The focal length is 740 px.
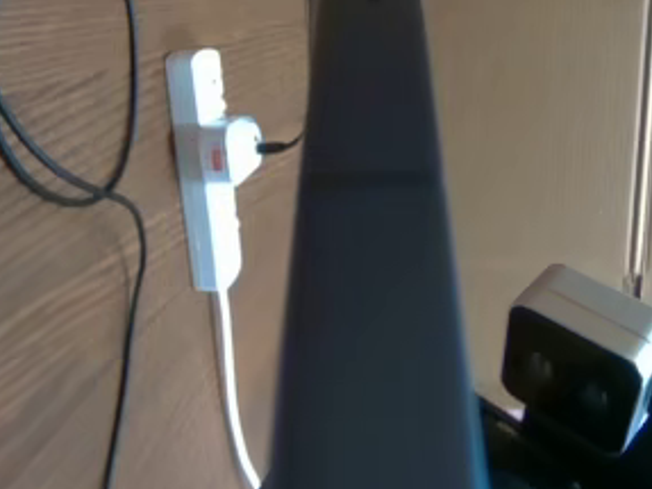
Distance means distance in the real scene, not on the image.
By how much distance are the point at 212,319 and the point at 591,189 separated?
1.736 feet

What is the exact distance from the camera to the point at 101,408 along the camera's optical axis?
0.524 meters

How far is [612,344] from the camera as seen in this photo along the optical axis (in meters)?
0.199

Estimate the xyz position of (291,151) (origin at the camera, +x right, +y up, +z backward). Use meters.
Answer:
(-0.040, 0.115, -0.910)

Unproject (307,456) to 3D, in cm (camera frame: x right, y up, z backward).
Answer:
(-0.1, -1.9, -6.9)

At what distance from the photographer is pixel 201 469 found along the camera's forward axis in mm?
689

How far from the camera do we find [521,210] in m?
0.972

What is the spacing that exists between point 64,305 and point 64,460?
3.84 inches

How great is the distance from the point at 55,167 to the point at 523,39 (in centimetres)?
63.8

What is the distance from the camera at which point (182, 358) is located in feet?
2.104

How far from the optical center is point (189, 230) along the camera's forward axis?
0.637 metres

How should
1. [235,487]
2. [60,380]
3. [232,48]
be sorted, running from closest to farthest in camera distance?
[60,380] → [232,48] → [235,487]

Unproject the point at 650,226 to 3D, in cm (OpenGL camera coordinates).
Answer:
(42.6, 2.3, -93.7)

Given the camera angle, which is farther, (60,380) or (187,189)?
(187,189)

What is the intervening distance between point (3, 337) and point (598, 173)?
745 millimetres

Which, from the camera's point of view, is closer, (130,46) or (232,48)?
(130,46)

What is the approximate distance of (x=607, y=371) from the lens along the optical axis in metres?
0.201

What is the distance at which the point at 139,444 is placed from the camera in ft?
1.902

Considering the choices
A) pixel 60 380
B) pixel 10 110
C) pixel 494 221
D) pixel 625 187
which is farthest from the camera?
pixel 494 221

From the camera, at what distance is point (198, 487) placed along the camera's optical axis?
68.6cm

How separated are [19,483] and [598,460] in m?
0.344

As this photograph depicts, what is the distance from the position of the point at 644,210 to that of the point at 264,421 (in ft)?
1.785

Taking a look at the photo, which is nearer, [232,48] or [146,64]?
[146,64]
